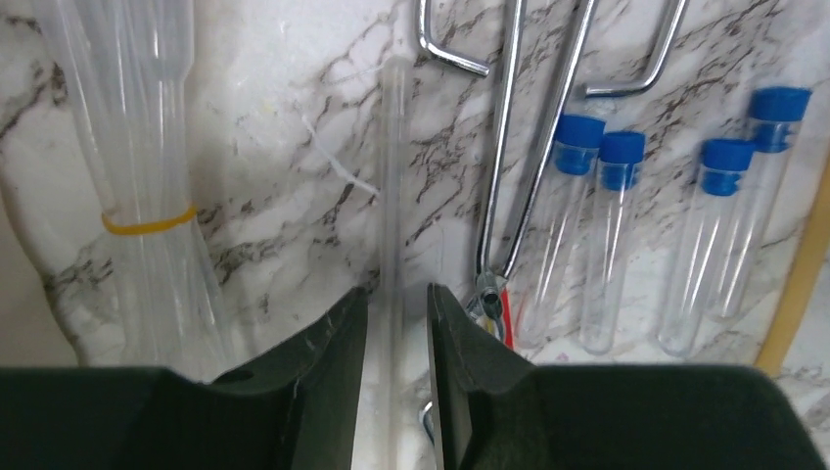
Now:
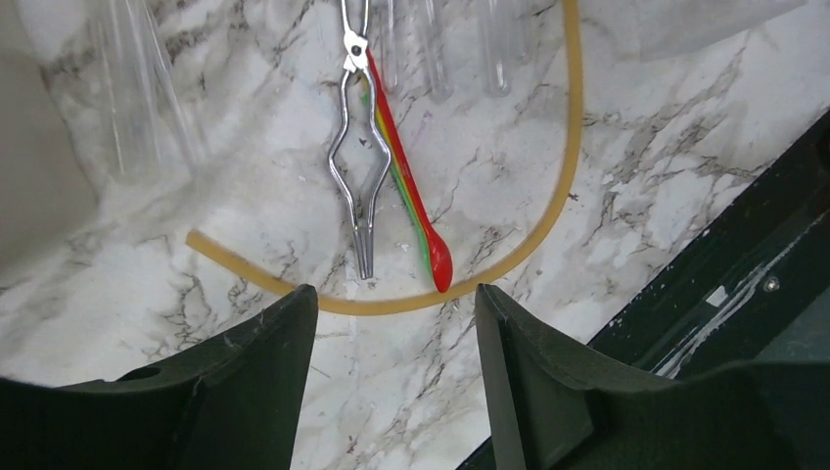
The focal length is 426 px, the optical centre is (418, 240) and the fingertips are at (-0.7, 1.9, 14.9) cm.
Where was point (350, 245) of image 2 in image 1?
out of view
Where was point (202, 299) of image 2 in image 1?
out of view
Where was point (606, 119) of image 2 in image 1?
[799, 374]
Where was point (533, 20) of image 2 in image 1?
[753, 254]
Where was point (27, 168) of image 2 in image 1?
out of view
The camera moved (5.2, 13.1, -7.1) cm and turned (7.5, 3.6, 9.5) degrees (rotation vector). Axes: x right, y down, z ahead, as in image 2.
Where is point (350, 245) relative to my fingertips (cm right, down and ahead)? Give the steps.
Match in image 1: out of view, so can't triangulate
Estimated depth ≈ 24.9 cm
Right of the camera = (x - centre x) × depth / focal length = (350 - 418) × 24.9 / 426 = -4.0 cm
Down from the camera = (y - centre y) × depth / focal length = (245 - 240) × 24.9 / 426 = 0.3 cm
Offset = (right, down, depth) - fingertips = (-4.0, 0.3, 24.9) - (-0.7, 1.9, 14.9) = (-3.3, -1.6, 10.0) cm
Between the fingers? no
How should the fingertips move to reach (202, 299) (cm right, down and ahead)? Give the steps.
Match in image 1: out of view, so can't triangulate
Estimated depth ≈ 24.0 cm
Right of the camera ≈ -12.3 cm
Down from the camera ≈ 3.4 cm
Offset = (right, down, depth) - fingertips = (-12.3, 3.4, 24.0) - (-0.7, 1.9, 14.9) = (-11.6, 1.5, 9.1) cm
Between the fingers? no
